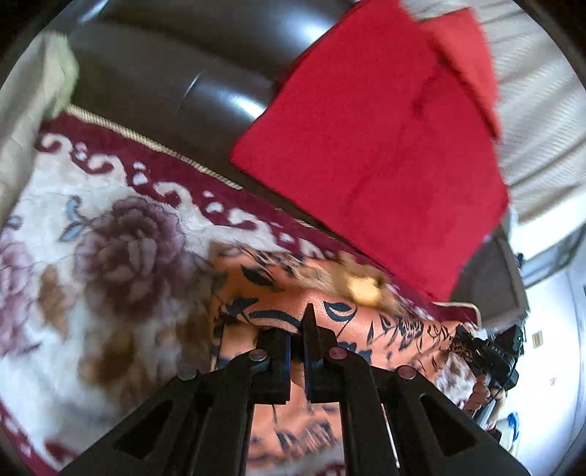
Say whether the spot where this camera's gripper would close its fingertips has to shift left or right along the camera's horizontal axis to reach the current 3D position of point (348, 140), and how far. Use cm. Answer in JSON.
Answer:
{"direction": "right", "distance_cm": 8.4}

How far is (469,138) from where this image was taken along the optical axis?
1.123 ft

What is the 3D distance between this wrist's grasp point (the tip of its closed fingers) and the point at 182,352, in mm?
104

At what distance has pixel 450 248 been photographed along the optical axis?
0.49 m

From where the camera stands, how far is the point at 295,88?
236 mm

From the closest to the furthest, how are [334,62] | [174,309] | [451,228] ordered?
[174,309] < [334,62] < [451,228]

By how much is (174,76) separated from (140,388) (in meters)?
0.33

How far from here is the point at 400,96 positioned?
0.918ft

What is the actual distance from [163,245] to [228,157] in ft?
0.48

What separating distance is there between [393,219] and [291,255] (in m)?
0.25

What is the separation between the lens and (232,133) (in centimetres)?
24.6

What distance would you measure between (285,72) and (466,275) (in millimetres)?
908

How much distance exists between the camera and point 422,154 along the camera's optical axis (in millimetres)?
346

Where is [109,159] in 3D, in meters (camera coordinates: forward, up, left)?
(0.172, 0.102, 0.204)

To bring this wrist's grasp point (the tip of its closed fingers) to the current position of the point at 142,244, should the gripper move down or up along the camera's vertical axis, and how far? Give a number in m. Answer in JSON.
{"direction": "up", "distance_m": 0.040}

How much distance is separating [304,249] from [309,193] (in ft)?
0.30

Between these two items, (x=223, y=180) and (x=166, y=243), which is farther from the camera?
(x=223, y=180)

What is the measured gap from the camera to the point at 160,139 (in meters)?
0.23

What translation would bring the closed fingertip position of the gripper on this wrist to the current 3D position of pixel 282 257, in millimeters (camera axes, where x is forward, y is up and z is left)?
(113, 27, 11)

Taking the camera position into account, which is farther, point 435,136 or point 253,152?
point 435,136

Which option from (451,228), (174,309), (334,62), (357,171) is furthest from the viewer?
(451,228)

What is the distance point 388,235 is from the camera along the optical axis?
1.362ft

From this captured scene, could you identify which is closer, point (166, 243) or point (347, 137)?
point (166, 243)

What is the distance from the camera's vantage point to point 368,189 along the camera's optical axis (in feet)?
1.16

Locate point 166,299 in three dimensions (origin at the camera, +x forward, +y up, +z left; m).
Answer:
(0.165, -0.041, 0.106)

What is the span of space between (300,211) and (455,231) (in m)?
0.43

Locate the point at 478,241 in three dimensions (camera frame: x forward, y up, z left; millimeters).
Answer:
(521, 27, -578)
